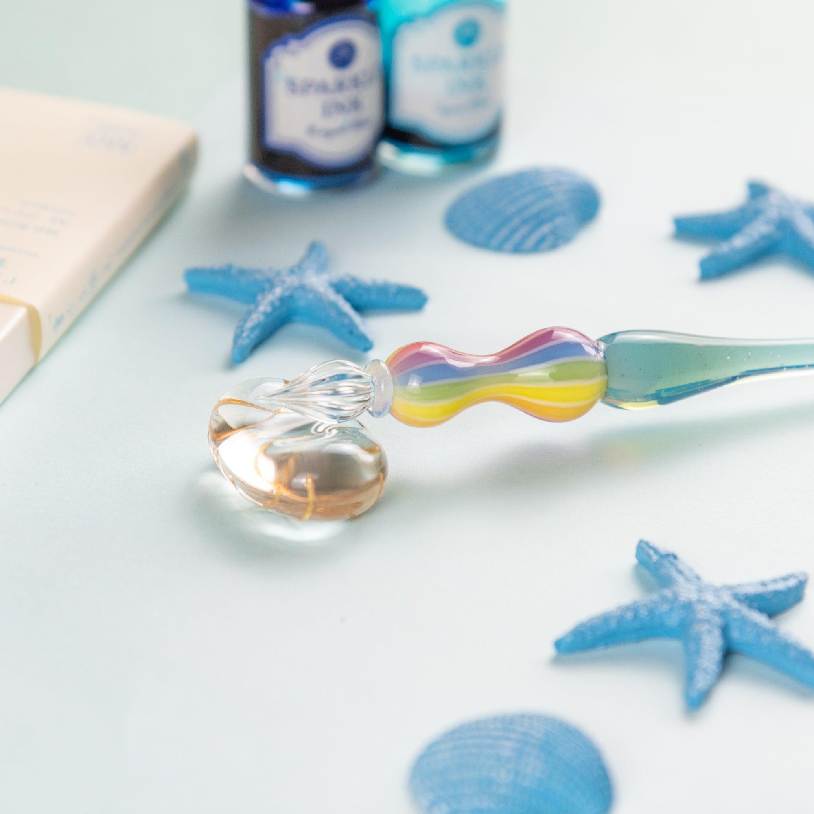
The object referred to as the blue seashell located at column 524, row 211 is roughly 2.6cm long.
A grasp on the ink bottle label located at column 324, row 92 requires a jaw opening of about 2.5cm.
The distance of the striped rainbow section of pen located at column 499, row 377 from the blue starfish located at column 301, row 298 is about 4.3cm.
